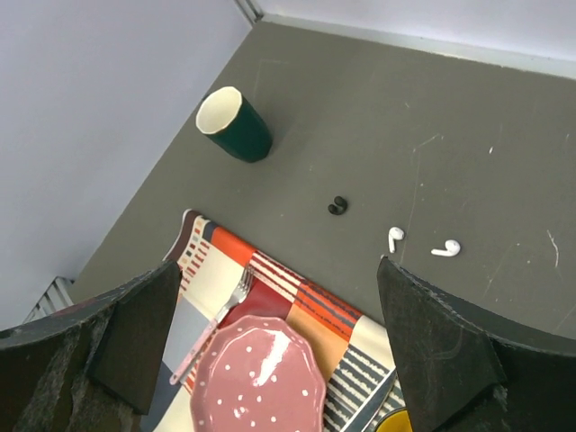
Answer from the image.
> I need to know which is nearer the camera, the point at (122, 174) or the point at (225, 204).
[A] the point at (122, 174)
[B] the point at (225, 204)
B
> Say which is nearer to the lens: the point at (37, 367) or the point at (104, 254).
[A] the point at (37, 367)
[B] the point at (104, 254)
A
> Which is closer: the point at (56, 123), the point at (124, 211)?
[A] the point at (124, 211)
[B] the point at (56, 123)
B
